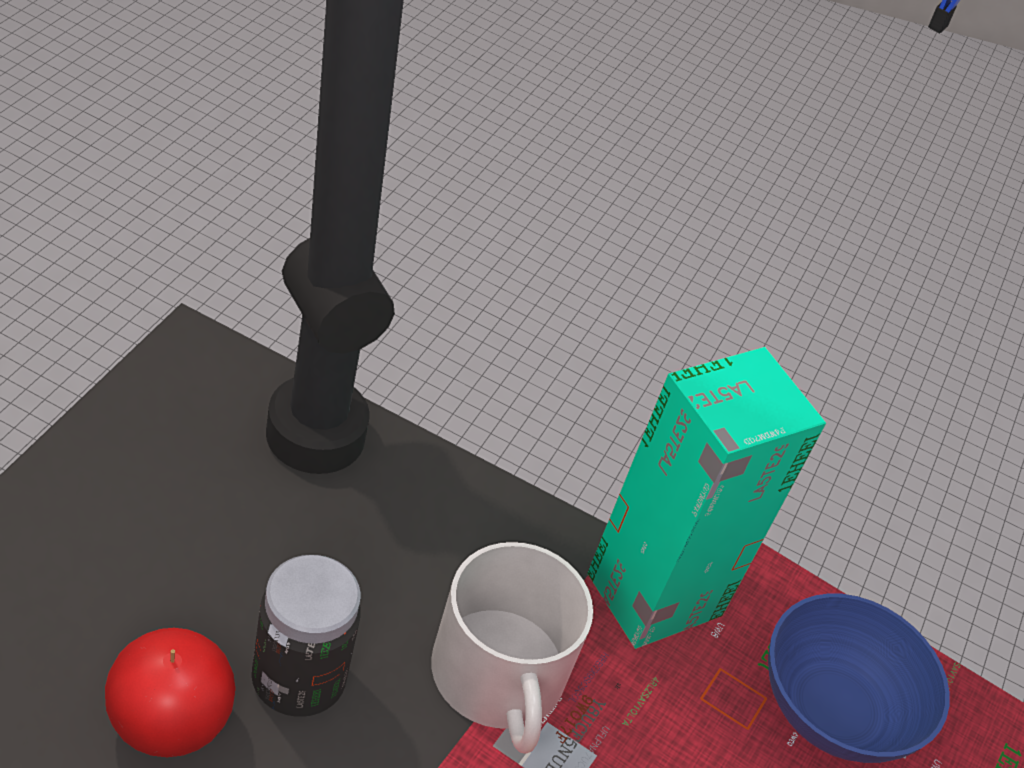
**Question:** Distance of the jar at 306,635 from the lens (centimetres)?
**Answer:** About 84.6cm.

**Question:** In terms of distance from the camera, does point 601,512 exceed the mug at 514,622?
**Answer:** yes

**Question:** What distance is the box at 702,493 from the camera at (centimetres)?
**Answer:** That's 87.9cm.

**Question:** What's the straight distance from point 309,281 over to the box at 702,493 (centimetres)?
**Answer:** I get 28.5cm.

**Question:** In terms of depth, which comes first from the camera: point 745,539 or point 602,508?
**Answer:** Point 745,539 is closer to the camera.

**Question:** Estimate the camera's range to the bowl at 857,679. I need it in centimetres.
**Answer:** About 101.1cm from the camera.

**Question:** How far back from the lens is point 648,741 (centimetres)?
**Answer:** The camera is 95.0cm from point 648,741.

